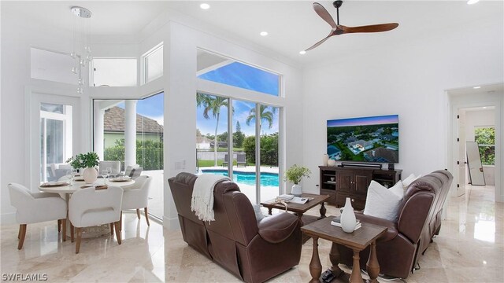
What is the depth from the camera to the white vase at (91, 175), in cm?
366.8
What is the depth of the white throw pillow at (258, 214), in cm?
246.0
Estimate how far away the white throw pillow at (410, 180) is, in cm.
347.3
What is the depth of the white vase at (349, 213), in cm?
210.5
